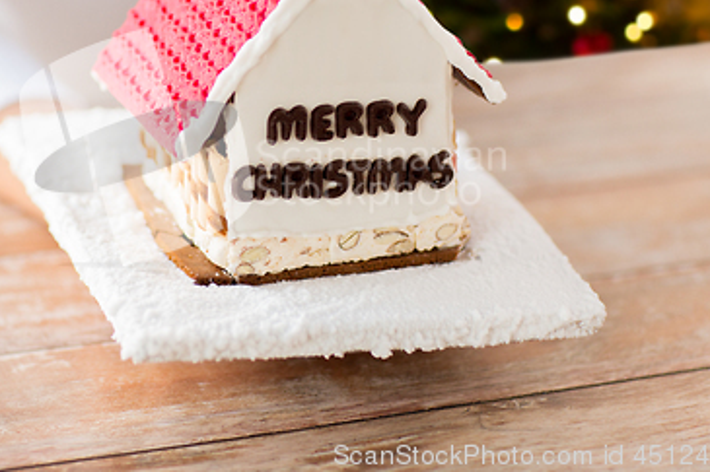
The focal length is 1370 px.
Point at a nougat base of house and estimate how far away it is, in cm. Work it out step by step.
Location: (269, 253)
Edge pixels: (137, 202), (452, 257)
Size in pixels = sqrt((452 - 137)^2 + (257 - 202)^2) = 320 px
Real size: about 17.0 cm
Distance = focal length * real size / size in pixels = 1370 * 17.0 / 320 = 72.8 cm
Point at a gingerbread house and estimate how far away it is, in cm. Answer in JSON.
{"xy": [292, 96], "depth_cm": 68.5}
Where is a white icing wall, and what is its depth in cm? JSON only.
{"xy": [335, 74], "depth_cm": 68.6}
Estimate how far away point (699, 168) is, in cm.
96.1
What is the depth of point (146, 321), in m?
0.660
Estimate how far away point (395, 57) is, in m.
0.688
